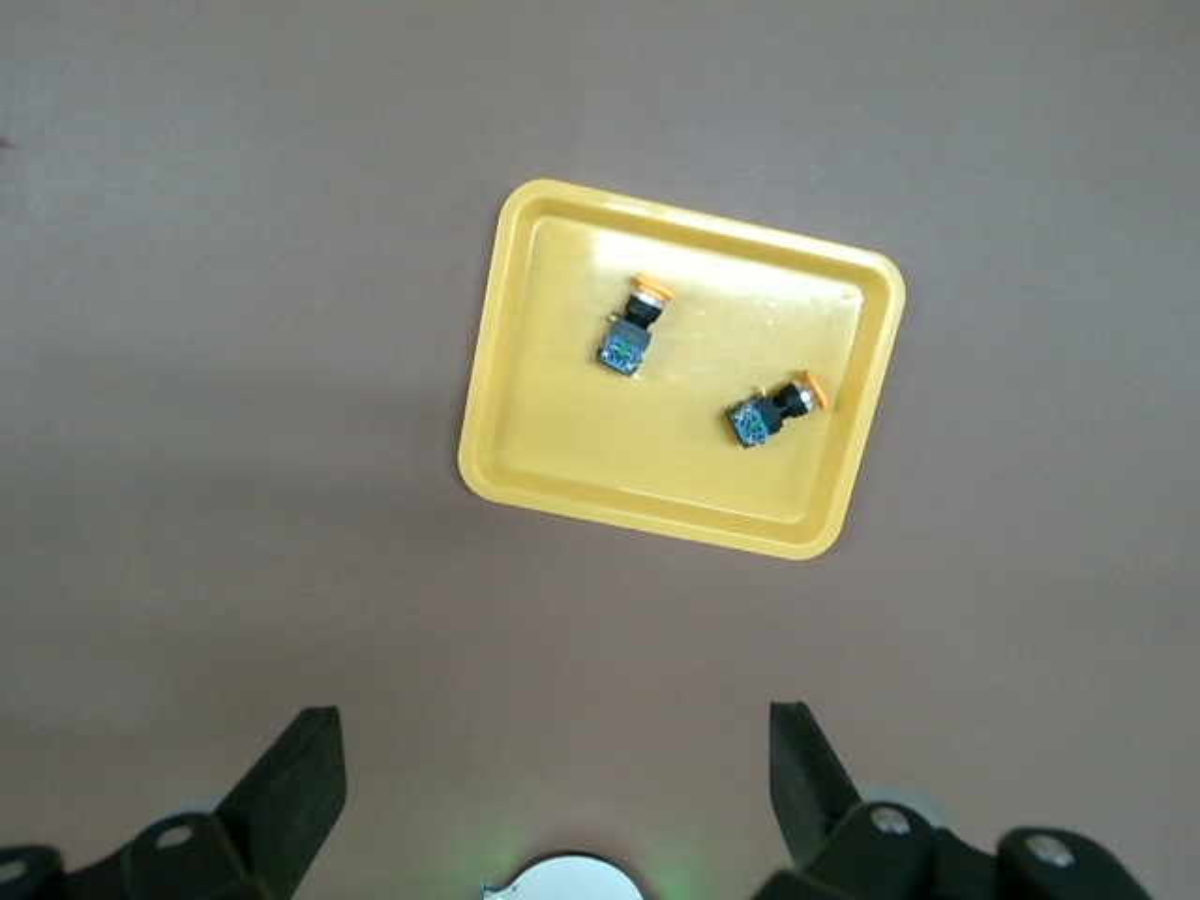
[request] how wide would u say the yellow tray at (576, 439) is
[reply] 13.4 inches
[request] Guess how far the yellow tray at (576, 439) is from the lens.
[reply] 25.1 inches
